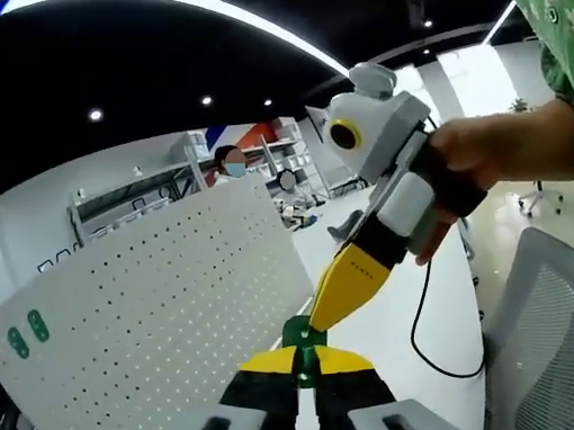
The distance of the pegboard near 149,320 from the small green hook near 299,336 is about 12.1 inches.
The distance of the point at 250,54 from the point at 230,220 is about 129.2 inches.
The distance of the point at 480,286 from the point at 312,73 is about 178.6 inches.
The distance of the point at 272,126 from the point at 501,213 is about 182.8 inches.
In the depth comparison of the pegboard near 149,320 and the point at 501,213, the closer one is the pegboard near 149,320.
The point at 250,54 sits 110.2 inches from the camera.
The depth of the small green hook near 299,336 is 4.5 inches.
